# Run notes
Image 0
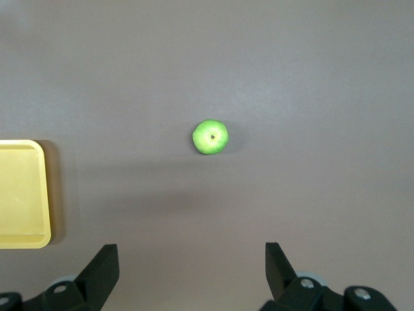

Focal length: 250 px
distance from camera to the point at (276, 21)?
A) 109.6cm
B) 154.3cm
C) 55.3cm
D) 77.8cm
C) 55.3cm
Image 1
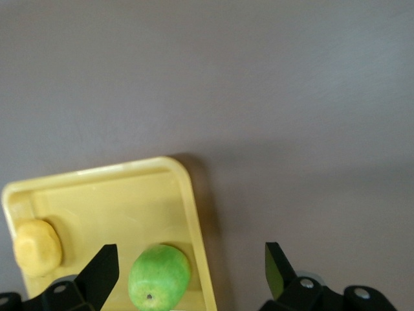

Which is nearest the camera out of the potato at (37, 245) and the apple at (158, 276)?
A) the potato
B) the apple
B) the apple
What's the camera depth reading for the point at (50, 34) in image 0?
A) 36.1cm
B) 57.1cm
B) 57.1cm
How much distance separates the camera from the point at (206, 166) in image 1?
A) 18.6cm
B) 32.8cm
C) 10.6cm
B) 32.8cm
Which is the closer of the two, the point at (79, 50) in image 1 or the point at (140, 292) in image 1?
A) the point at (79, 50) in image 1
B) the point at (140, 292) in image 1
B) the point at (140, 292) in image 1
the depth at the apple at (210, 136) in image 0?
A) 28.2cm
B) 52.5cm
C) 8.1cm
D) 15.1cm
B) 52.5cm
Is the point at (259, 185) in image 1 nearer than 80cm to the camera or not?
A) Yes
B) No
A) Yes
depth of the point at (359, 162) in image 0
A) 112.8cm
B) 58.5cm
B) 58.5cm
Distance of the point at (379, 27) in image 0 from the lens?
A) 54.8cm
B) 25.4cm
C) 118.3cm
A) 54.8cm
